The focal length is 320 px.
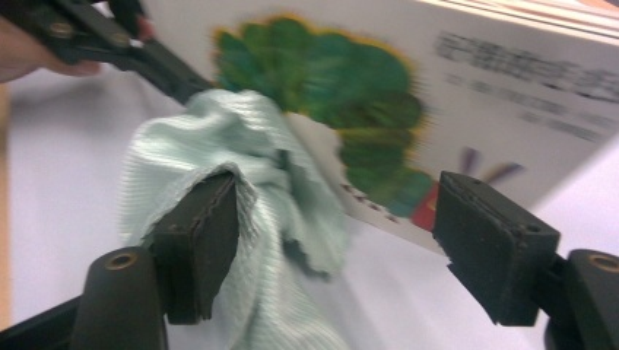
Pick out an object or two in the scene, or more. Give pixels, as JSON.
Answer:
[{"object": "cloth", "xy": [219, 137]}]

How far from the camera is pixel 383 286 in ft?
0.551

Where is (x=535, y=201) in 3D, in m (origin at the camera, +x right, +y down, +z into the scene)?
(0.082, 0.010, 0.115)

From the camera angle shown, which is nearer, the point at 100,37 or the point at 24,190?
the point at 100,37

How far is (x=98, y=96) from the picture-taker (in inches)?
10.11

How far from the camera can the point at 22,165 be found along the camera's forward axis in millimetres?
222

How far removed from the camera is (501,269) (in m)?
0.070

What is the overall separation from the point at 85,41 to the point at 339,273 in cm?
16.6

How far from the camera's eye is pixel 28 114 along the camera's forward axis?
0.249 metres

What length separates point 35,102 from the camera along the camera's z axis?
0.256 m

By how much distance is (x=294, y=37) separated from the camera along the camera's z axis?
11.4 cm

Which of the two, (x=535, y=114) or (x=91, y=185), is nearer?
(x=535, y=114)

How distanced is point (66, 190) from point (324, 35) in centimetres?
20.3

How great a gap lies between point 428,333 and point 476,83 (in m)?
0.122

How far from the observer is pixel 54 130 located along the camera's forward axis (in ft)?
0.784

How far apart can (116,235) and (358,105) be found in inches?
6.42

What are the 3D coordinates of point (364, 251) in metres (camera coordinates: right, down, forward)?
(0.031, 0.043, 0.179)

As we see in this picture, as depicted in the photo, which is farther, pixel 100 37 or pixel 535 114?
pixel 100 37
